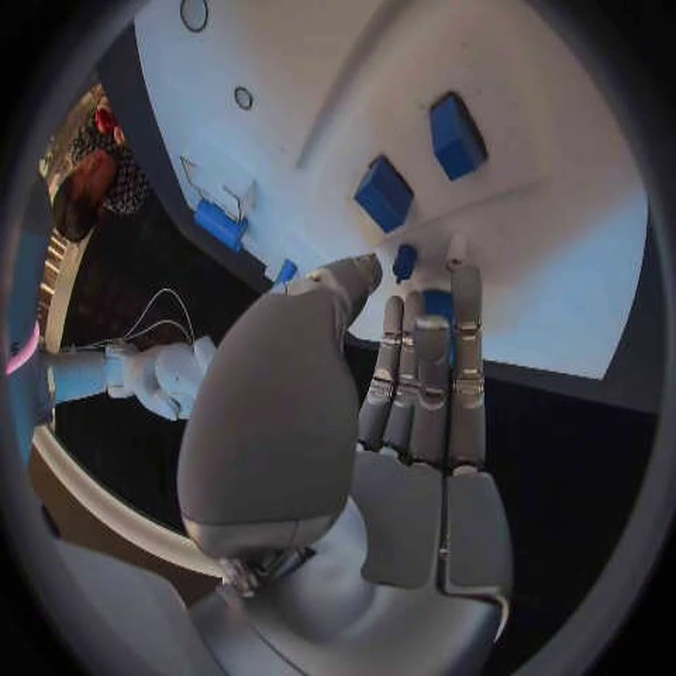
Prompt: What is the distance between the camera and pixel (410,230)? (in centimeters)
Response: Looks like 10.1 cm.

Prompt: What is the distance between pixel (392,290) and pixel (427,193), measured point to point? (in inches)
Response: Somewhere around 3.8 in.

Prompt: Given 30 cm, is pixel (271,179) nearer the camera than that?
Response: Yes.

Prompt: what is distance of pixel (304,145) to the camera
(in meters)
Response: I'd estimate 0.079 m.

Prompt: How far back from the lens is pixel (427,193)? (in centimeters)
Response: 7.2 cm or so.

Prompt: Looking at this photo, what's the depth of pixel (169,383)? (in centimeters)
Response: Roughly 25.1 cm.

